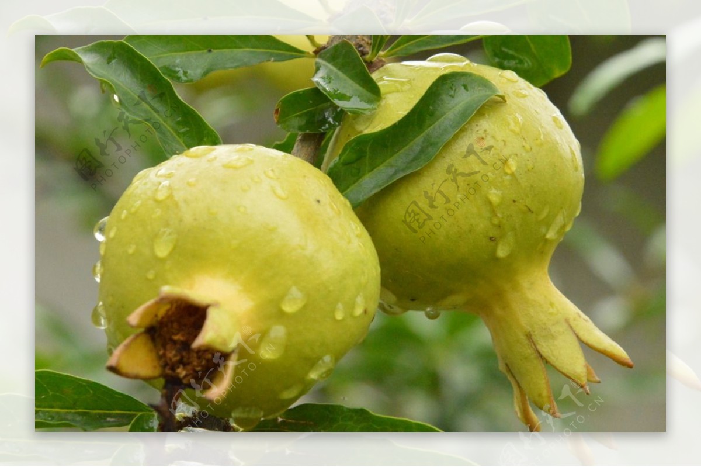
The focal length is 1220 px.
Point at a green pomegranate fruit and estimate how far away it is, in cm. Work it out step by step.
Location: (486, 225)
Opposite edges: (421, 62), (556, 416)
Size in the image = √((556 - 421)² + (416 - 62)²) = 379 px
Real size ≈ 9.0 cm
Distance from the camera = focal length · real size / size in the image = 1220 · 9.0 / 379 = 29.0 cm
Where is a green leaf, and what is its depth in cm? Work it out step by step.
Location: (339, 421)
Opposite edges: (259, 424), (439, 431)
Size in the image = √((439 - 259)² + (431 - 424)²) = 180 px
Real size ≈ 4.9 cm
Distance from the camera = focal length · real size / size in the image = 1220 · 4.9 / 180 = 33.2 cm
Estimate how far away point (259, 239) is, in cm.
25.5
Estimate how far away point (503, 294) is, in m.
0.30
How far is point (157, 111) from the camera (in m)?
0.30
